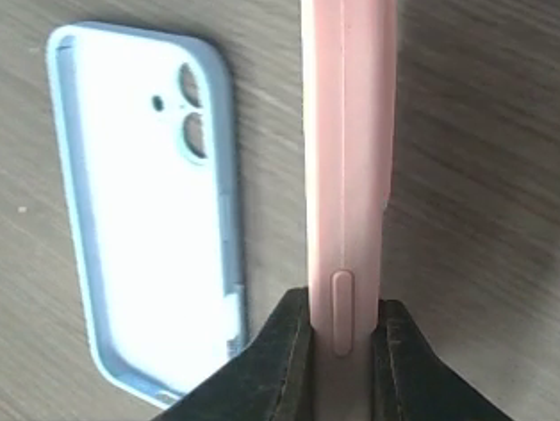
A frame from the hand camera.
What's the depth to the point at (227, 327) (centimeters)? Reply in plain English.
Looks like 26cm.
Estimate the camera's range to the phone at (346, 122). Answer in centimeters. Reply in plain English.
Around 10cm.
Can you tell how far the point at (88, 314) is from the camera (centimeters)? Reply in plain English.
I'd estimate 30cm.
So how much further back is the point at (77, 241) than the point at (295, 318), then (centimeters)? Reply in plain English.
The point at (77, 241) sits 17cm further back.
How far are the point at (88, 314) and the phone at (346, 122) from each other (centimeters)? Reply in plain English.
Straight line: 23cm.
Depth of the point at (220, 43) from the viewer (centimeters)? Reply in plain English.
About 22cm.
distance from camera to the point at (409, 11) (centimeters)? Reply in plain English.
Close to 18cm.
i need the depth for the point at (116, 300)
Answer in centimeters. Reply in plain English.
About 30cm from the camera.
